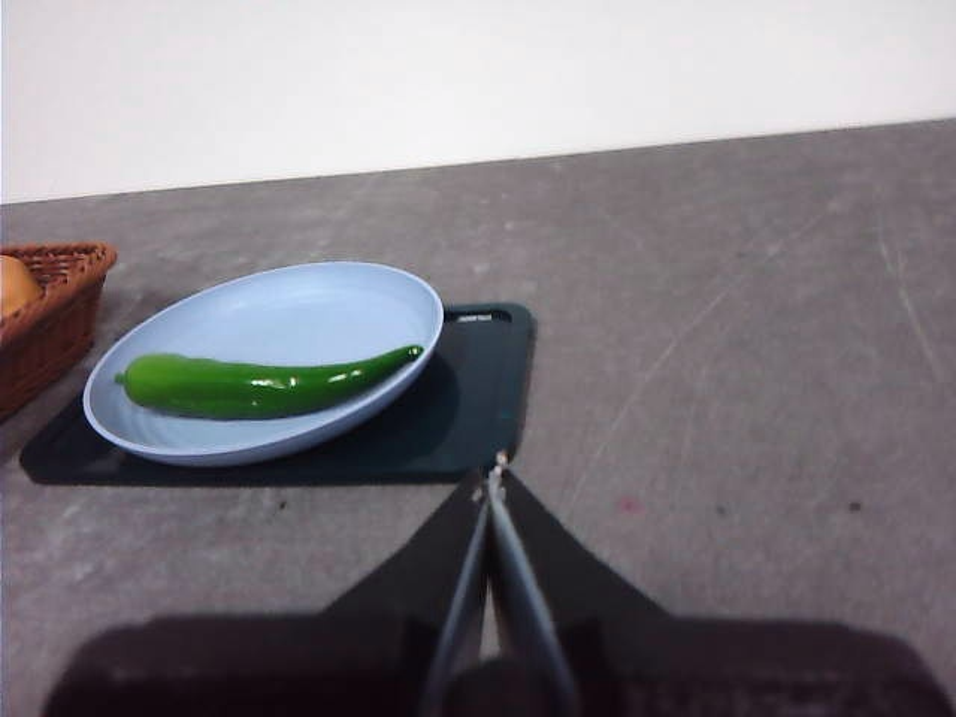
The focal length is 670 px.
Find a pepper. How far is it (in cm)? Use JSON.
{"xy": [177, 384], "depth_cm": 35.7}
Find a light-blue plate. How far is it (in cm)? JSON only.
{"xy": [333, 312], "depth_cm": 44.4}
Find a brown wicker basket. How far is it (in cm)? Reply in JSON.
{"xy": [48, 335], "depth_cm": 41.3}
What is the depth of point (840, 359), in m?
0.35
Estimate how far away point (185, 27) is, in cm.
69.2
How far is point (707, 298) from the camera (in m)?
0.42
